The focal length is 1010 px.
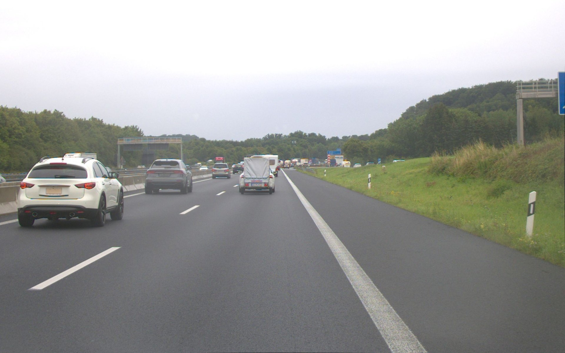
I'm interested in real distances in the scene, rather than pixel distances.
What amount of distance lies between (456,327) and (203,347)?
8.37ft

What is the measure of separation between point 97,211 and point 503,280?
11.5 metres

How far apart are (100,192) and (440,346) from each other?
1516 centimetres

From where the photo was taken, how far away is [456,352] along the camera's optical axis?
8.19m

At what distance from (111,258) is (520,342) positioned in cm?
866

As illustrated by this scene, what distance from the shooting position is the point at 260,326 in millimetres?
9439

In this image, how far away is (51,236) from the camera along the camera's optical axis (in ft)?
67.1

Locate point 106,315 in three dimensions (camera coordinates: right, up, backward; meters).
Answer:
(-1.76, -1.43, -10.18)

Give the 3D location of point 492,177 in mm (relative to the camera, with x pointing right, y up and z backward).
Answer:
(9325, -210, -44443)

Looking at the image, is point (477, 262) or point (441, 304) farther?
point (477, 262)

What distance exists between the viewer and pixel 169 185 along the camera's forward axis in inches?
1884

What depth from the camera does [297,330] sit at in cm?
922

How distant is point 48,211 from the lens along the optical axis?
22.0m

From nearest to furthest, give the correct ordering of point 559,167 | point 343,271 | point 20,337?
point 20,337 < point 343,271 < point 559,167

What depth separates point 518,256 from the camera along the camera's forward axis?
16.8 metres

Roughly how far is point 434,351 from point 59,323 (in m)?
3.55

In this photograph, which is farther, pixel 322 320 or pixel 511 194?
pixel 511 194

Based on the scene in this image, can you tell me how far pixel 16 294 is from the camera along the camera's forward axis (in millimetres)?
11672

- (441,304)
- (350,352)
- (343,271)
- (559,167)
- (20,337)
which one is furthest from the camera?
(559,167)

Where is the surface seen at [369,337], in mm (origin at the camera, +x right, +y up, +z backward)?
(777, -1434, -8847)

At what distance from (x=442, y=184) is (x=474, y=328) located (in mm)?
41832

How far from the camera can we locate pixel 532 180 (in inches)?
1449

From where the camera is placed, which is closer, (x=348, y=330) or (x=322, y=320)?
(x=348, y=330)
